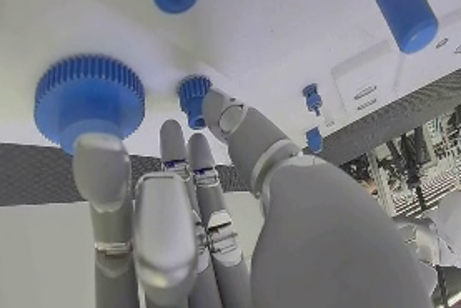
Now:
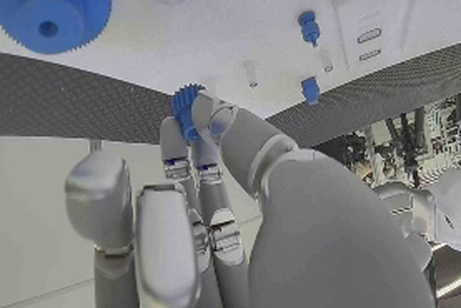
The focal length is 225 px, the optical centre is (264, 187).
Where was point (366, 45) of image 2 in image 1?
[363, 99]
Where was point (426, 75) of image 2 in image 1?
[421, 102]
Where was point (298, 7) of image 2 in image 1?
[303, 84]
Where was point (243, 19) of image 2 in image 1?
[256, 101]
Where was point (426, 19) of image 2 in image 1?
[417, 67]
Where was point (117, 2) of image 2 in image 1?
[147, 104]
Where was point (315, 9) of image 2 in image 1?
[317, 81]
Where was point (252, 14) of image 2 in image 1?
[263, 96]
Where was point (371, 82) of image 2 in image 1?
[370, 119]
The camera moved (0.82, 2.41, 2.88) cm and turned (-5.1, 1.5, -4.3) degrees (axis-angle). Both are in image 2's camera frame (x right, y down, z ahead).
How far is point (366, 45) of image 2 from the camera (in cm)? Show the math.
Same point in image 1: (363, 99)
Lens distortion: too large to triangulate
Depth by eye ≈ 20.1 cm
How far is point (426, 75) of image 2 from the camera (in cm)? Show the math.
Same point in image 1: (421, 102)
Lens distortion: too large to triangulate
Depth by eye ≈ 34.3 cm
